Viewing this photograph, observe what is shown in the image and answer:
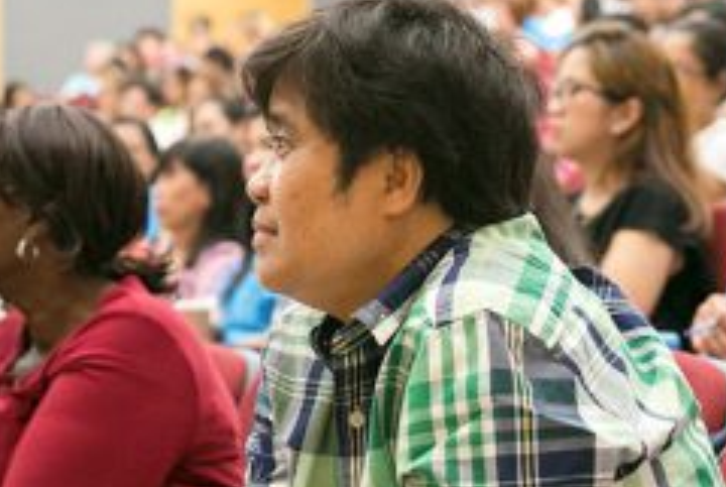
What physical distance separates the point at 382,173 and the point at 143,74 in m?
8.88

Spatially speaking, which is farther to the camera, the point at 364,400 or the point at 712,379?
the point at 712,379

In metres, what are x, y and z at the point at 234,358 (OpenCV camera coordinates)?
(-0.19, 0.17, 3.18)

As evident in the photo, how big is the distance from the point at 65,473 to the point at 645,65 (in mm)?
1547

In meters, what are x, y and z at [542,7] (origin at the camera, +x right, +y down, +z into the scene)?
(0.88, -1.15, 10.71)

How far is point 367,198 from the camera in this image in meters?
1.73

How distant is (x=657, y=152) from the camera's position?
12.2ft

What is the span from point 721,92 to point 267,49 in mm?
3486

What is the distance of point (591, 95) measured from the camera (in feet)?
12.2

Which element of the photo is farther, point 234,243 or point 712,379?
point 234,243

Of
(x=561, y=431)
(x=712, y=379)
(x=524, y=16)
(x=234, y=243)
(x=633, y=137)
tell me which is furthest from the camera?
(x=524, y=16)

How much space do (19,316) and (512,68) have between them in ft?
4.06

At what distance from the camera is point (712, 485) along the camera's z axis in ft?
5.76

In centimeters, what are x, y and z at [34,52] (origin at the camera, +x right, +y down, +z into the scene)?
(-204, -118, 1363)

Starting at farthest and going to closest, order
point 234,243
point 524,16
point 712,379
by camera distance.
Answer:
point 524,16, point 234,243, point 712,379

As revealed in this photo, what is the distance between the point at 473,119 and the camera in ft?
5.73

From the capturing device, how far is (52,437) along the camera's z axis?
2.53 meters

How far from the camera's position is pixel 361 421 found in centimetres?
172

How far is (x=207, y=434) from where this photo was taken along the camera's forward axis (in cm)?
262

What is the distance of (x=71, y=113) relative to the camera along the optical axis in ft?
9.27

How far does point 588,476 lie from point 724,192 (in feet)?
10.2

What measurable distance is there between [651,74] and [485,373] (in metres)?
2.20

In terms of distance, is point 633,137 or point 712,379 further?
point 633,137
